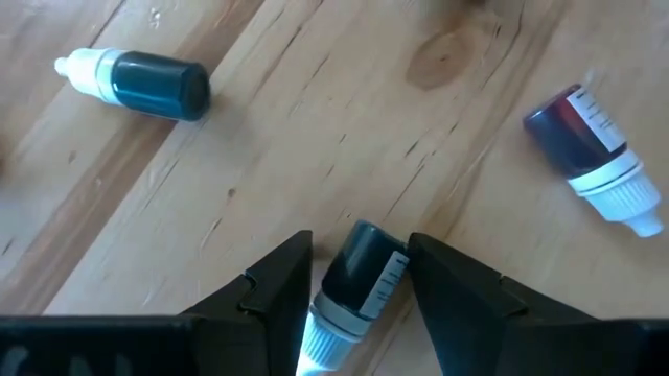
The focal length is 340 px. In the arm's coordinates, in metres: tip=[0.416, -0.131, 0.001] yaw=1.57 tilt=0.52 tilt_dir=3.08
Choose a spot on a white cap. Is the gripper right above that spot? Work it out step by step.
White cap: pixel (330, 336)
Where the gripper would land: (368, 249)
Offset right in the image ≈ -0.012 m
Offset up in the image ≈ -0.023 m
Image right, in the arm's axes = (cos(yaw), sin(yaw)) = (cos(1.57), sin(1.57)) = (0.001, 1.000)
Image up, in the arm's axes = (-sin(yaw), cos(yaw)) = (-1.000, 0.001)
Move = offset right * image right + offset up * image up = -0.012 * (0.001, 1.000) + (-0.023) * (-1.000, 0.001) = (0.023, -0.012) m
New position = tip + move = (0.416, -0.131) + (0.023, -0.012) = (0.439, -0.143) m
Distance to move = sqrt(0.023^2 + (-0.012)^2) = 0.026 m
Lined up (within 0.02 m)? 0.026 >= 0.02, so no
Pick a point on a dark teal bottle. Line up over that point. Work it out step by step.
Dark teal bottle: pixel (141, 86)
Where the gripper would land: (368, 249)
Offset right in the image ≈ -0.066 m
Offset up in the image ≈ 0.046 m
Image right, in the arm's axes = (cos(yaw), sin(yaw)) = (cos(1.57), sin(1.57)) = (0.001, 1.000)
Image up, in the arm's axes = (-sin(yaw), cos(yaw)) = (-1.000, 0.001)
Move = offset right * image right + offset up * image up = -0.066 * (0.001, 1.000) + 0.046 * (-1.000, 0.001) = (-0.046, -0.066) m
New position = tip + move = (0.416, -0.131) + (-0.046, -0.066) = (0.370, -0.197) m
Distance to move = sqrt((-0.046)^2 + (-0.066)^2) = 0.080 m
Lined up before the move (within 0.02 m)? 0.080 >= 0.02, so no
